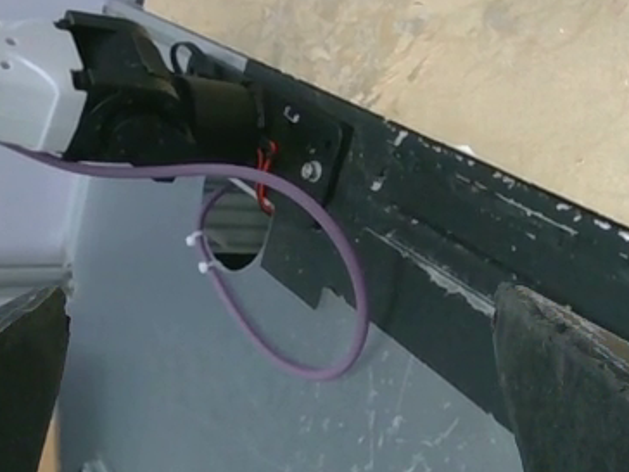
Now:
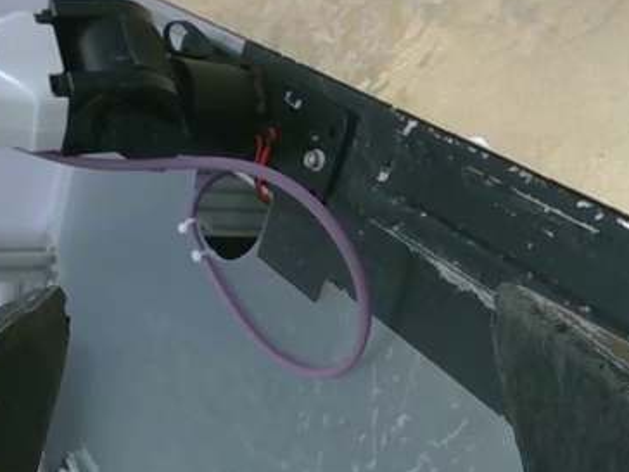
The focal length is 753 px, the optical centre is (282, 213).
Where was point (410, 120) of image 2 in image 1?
[401, 130]
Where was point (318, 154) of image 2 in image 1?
[315, 166]
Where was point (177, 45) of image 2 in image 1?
[182, 65]
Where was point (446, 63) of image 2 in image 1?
[433, 75]
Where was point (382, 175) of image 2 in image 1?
[376, 184]
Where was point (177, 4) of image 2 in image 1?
[183, 25]
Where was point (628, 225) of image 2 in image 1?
[604, 226]
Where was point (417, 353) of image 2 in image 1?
[410, 355]
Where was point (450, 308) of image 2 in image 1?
[440, 311]
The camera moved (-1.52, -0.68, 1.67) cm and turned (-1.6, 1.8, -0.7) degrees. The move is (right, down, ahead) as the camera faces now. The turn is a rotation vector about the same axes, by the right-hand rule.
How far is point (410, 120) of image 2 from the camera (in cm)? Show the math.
Match in image 1: (401, 130)
Lens distortion: small
Without the rotation = (401, 130) rotated by (1.6, -1.8, 0.7) degrees = (378, 110)
Parallax in x = 378 - 410 = -32 px
Pixels from centre = 378 - 282 = 96 px
Depth = (focal length * move right - pixels from centre * move ahead) / parallax = (753 * (-1.52) - 96 * 1.67) / (-32) = (-1144.56 - 160.32) / (-32) = -1304.88 / (-32) = 40.8 cm
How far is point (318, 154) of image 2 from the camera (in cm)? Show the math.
Match in image 1: (315, 166)
Lens distortion: small
Without the rotation = (315, 166) rotated by (1.6, -1.8, 0.7) degrees = (292, 145)
Parallax in x = 292 - 318 = -26 px
Pixels from centre = 292 - 282 = 10 px
Depth = (focal length * move right - pixels from centre * move ahead) / parallax = (753 * (-1.52) - 10 * 1.67) / (-26) = (-1144.56 - 16.7) / (-26) = -1161.26 / (-26) = 44.7 cm
